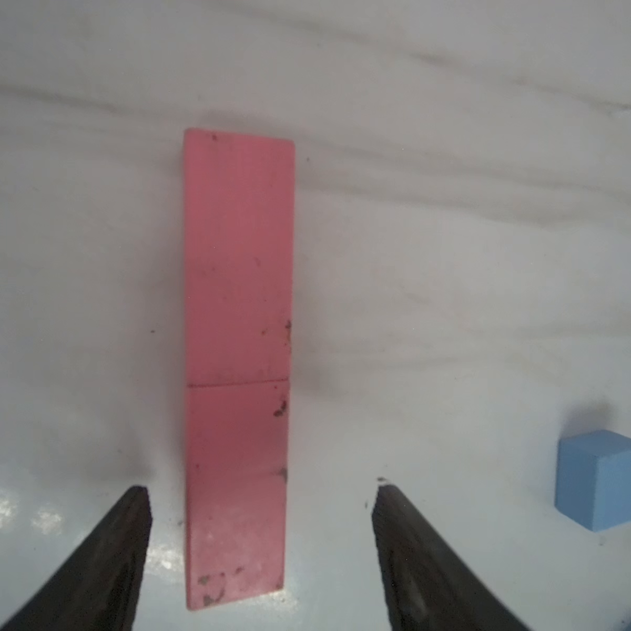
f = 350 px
To grasp the blue cube at (x=603, y=461), the jaws have to slide right.
The end-effector-frame vertical offset from the gripper line to the outer pink block at (x=238, y=169) comes out to 77 millimetres up.
Measured from the camera, the blue cube at (x=603, y=461) is 137 millimetres away.
The forward offset of the outer pink block at (x=238, y=169) from the gripper's fingertips along the approach axis is 30 millimetres.
